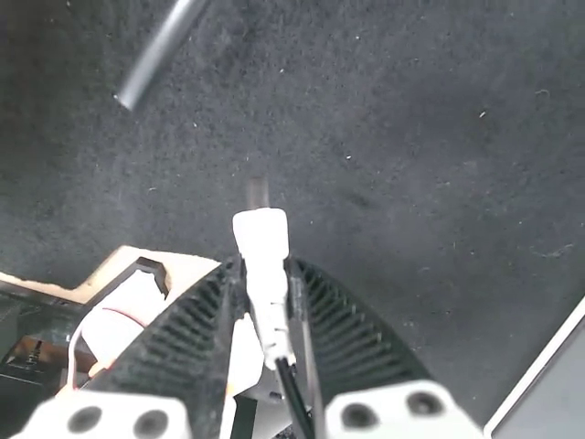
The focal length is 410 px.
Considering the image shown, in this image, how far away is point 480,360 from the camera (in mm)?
249

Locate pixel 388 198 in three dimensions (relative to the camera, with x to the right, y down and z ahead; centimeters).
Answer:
(4.9, -0.7, 19.9)

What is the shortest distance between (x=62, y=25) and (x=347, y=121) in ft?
0.409

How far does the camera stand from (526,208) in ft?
0.643

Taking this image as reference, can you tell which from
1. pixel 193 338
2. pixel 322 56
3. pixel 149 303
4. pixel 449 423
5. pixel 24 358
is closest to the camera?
pixel 449 423

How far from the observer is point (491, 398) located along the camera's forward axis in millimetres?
266

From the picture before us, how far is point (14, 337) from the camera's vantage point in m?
0.257

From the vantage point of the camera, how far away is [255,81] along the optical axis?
176 millimetres

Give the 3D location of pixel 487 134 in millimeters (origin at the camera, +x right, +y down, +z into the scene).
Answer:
(86, -34, 179)

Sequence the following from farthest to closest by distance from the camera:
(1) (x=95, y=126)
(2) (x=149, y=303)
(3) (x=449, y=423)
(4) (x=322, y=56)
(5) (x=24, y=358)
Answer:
(5) (x=24, y=358) > (2) (x=149, y=303) > (1) (x=95, y=126) > (4) (x=322, y=56) > (3) (x=449, y=423)

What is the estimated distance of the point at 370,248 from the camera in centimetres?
21.4

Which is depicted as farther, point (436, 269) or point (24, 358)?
point (24, 358)

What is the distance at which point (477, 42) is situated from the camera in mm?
161

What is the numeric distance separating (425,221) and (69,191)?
18.0cm

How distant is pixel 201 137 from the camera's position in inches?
7.53

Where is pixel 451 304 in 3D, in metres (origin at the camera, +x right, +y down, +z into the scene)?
(0.090, 0.049, 0.229)

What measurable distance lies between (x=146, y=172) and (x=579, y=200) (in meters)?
0.204

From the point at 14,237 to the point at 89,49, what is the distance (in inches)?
4.74

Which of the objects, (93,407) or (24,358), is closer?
(93,407)

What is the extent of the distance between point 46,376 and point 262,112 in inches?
11.80

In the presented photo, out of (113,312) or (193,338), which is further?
(113,312)

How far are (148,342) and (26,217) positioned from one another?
0.171 meters

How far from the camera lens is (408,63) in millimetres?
167
